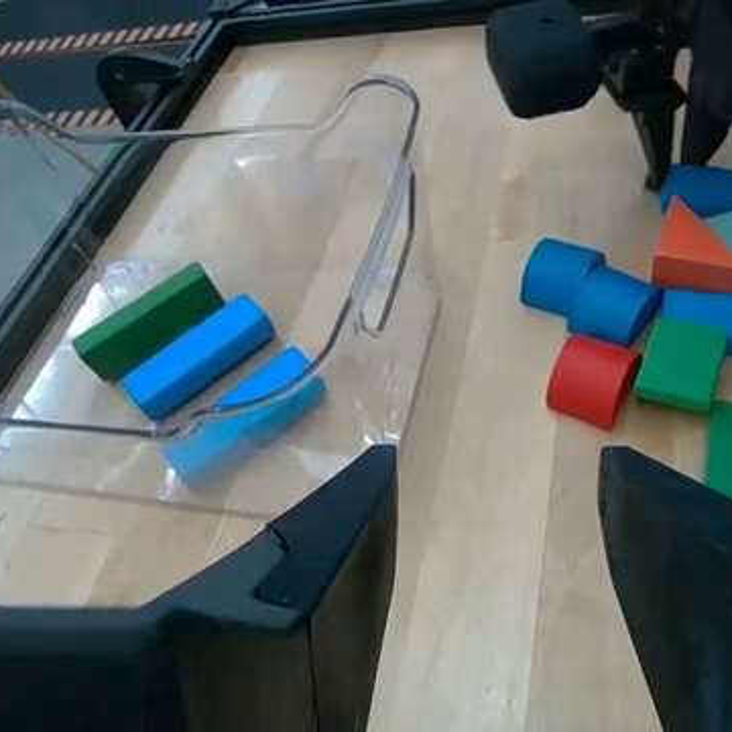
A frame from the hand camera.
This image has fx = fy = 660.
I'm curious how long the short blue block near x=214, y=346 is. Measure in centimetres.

around 7.3 cm

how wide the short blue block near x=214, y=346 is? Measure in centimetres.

around 2.6 cm

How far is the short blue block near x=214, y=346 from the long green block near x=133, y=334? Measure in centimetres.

around 4.8 cm

